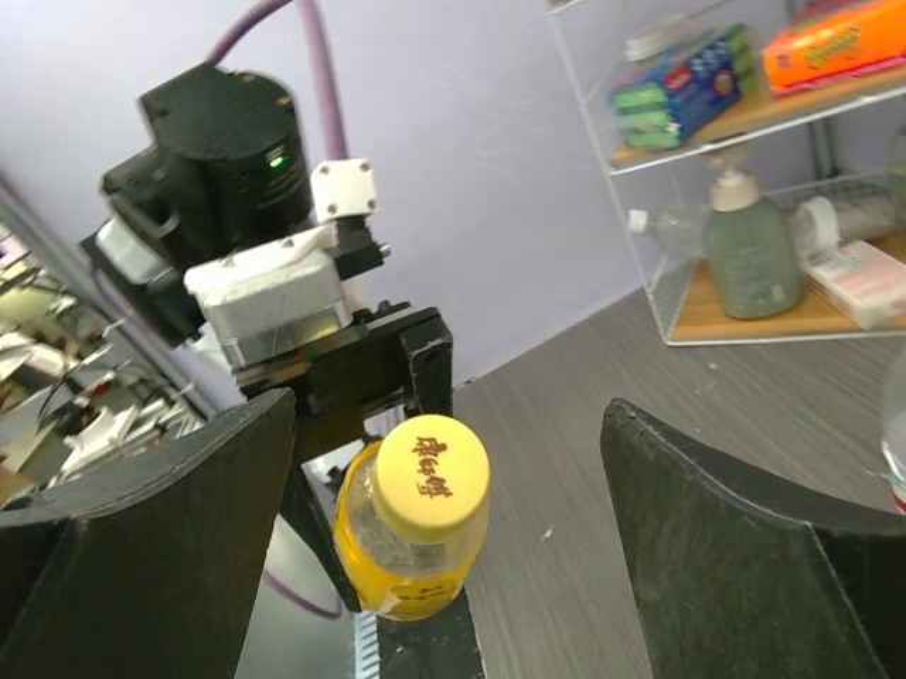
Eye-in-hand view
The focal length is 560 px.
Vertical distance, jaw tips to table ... 37.5 centimeters
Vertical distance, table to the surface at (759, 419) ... 0.0 centimeters
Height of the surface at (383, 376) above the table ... 33.8 centimeters
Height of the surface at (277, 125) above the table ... 44.9 centimeters
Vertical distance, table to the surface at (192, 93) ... 47.4 centimeters
